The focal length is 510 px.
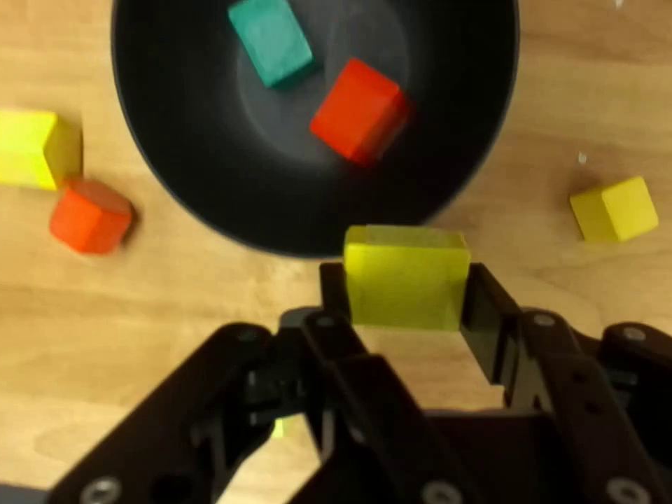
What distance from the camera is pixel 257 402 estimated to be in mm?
115

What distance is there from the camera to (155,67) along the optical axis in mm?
237

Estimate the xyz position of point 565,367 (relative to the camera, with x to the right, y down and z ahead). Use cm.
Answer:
(4.4, 2.2, 10.1)

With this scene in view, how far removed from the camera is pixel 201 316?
1.035 feet

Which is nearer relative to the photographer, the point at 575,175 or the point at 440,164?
the point at 440,164

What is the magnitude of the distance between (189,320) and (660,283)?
0.895ft

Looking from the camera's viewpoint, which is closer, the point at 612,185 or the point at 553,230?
the point at 612,185

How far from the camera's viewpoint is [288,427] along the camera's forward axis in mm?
329

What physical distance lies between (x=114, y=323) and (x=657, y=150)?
32.7cm

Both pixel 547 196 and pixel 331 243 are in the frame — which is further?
pixel 547 196

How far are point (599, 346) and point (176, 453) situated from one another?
9.9 cm

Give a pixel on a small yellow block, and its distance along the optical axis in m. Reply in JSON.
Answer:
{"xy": [628, 208], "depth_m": 0.263}

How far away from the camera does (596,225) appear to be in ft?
0.899

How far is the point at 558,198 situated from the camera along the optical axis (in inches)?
11.17

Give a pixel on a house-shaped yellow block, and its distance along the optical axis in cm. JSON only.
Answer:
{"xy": [15, 146], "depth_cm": 25.9}

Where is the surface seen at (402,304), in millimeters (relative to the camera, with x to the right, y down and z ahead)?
(21, 17, 165)

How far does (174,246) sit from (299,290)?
8.0cm

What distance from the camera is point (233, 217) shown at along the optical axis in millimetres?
243

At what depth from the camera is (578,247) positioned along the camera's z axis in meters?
0.289

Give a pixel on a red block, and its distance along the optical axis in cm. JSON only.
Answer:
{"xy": [360, 113], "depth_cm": 24.0}

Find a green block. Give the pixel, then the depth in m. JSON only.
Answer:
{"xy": [272, 41], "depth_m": 0.234}

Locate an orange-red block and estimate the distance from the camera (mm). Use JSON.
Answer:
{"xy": [87, 218], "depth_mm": 268}
